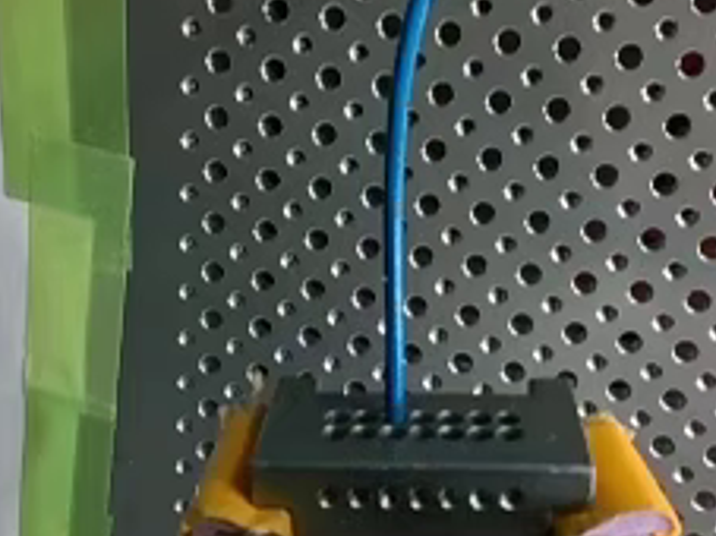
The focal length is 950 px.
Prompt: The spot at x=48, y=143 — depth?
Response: about 37 centimetres

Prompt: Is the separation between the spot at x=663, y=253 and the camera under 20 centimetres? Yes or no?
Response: no

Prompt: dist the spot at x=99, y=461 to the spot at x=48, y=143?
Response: about 14 centimetres

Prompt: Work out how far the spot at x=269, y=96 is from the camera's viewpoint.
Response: about 34 centimetres

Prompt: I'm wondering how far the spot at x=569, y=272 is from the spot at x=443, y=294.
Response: about 5 centimetres

